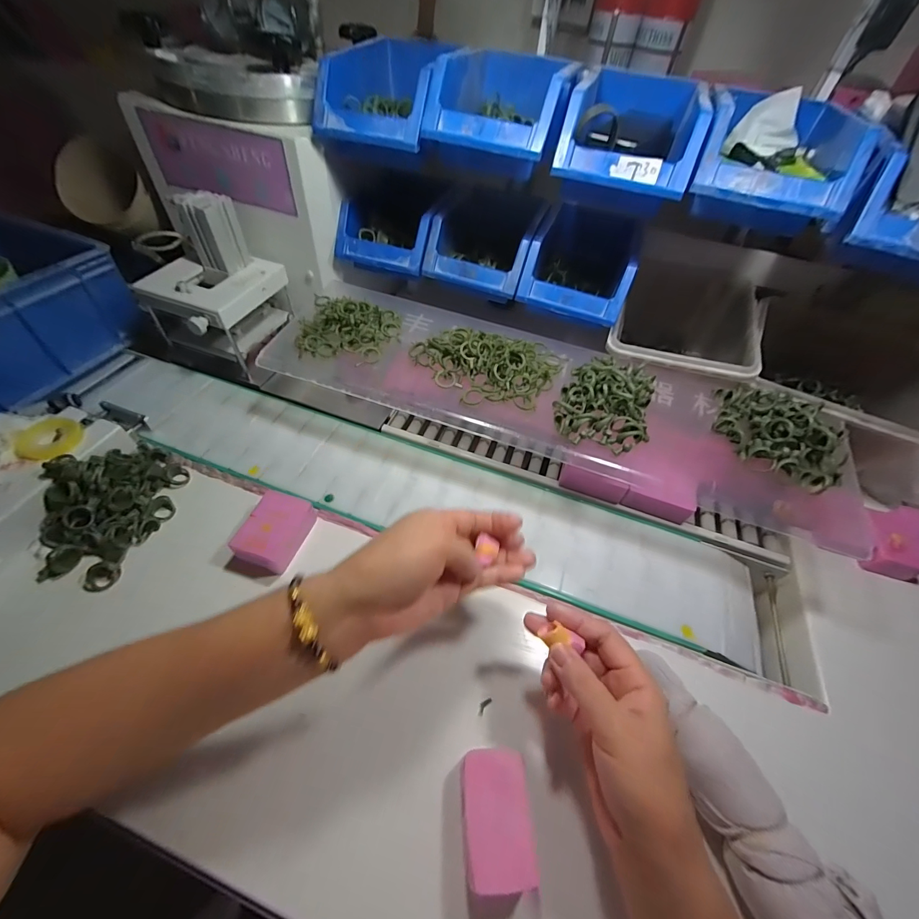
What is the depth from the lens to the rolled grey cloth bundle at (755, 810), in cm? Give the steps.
Edges: (638, 650), (869, 918)
Real size parallel to the image plane ≈ 25.2 cm
Size in pixels = √((869 − 638)² + (918 − 650)²) = 354 px
Focal length ≈ 390 px
Distance from the camera = focal length × real size ÷ size in pixels = 390 × 25.2 ÷ 354 = 27.8 cm
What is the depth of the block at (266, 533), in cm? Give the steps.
Edges: (295, 497), (250, 566)
Real size parallel to the image plane ≈ 8.2 cm
Size in pixels = √((295 − 250)² + (566 − 497)²) = 82 px
Distance from the camera = focal length × real size ÷ size in pixels = 390 × 8.2 ÷ 82 = 39.0 cm
